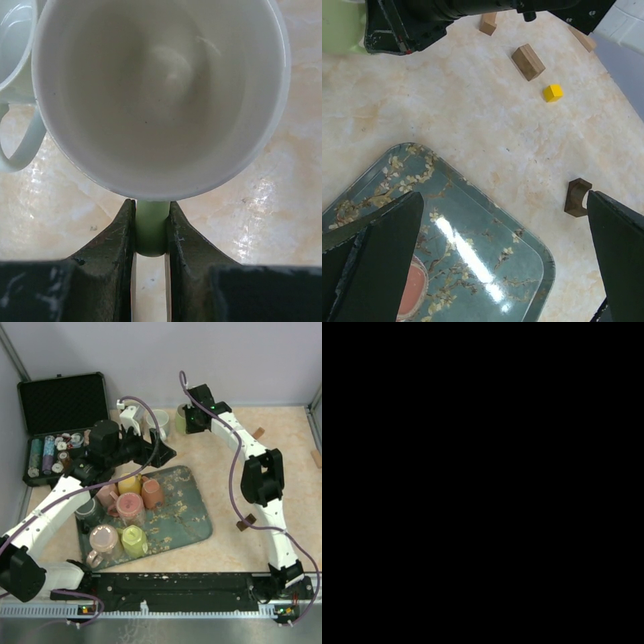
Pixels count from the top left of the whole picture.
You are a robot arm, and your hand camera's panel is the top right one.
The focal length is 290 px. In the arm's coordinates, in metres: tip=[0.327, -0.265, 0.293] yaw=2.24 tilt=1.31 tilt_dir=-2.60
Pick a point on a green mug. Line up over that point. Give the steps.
Green mug: at (332, 23)
Where the gripper would land: (413, 252)
Gap right in the picture ≈ -0.137 m
Gap up in the picture ≈ 0.228 m
Picture right, in the arm's axes = (cos(yaw), sin(yaw)) = (cos(2.24), sin(2.24)) = (-0.620, 0.784)
Picture up, in the arm's axes = (-sin(yaw), cos(yaw)) = (-0.784, -0.620)
Move = gap right · picture right + gap up · picture up = -0.137 · (-0.620, 0.784) + 0.228 · (-0.784, -0.620) = (-0.094, -0.249) m
New position = tip + move = (0.327, -0.265) + (-0.094, -0.249) = (0.233, -0.514) m
Distance to move = √((-0.094)² + (-0.249)²) = 0.266 m
Lined up already (within 0.02 m)? 0.266 ≥ 0.02, so no
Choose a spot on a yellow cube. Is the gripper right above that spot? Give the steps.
Yellow cube: at (553, 92)
Where the gripper would land: (413, 252)
Gap right in the picture ≈ 0.220 m
Gap up in the picture ≈ 0.302 m
Picture right, in the arm's axes = (cos(yaw), sin(yaw)) = (cos(2.24), sin(2.24)) = (-0.620, 0.784)
Picture up, in the arm's axes = (-sin(yaw), cos(yaw)) = (-0.784, -0.620)
Move = gap right · picture right + gap up · picture up = 0.220 · (-0.620, 0.784) + 0.302 · (-0.784, -0.620) = (-0.373, -0.015) m
New position = tip + move = (0.327, -0.265) + (-0.373, -0.015) = (-0.046, -0.280) m
Distance to move = √((-0.373)² + (-0.015)²) = 0.373 m
Lined up (within 0.02 m)? 0.373 ≥ 0.02, so no
